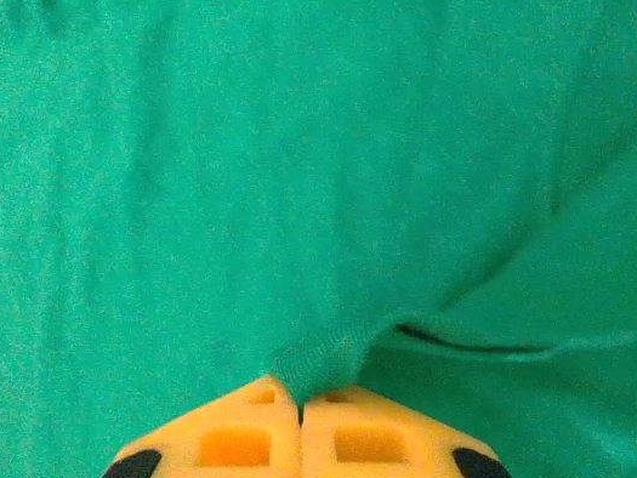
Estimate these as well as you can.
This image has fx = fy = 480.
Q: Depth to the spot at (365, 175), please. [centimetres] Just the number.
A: 14.0
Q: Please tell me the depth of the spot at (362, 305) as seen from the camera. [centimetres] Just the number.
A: 14.6
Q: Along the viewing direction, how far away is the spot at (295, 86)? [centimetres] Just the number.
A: 14.8
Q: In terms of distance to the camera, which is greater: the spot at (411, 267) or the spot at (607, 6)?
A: spot at (411, 267)
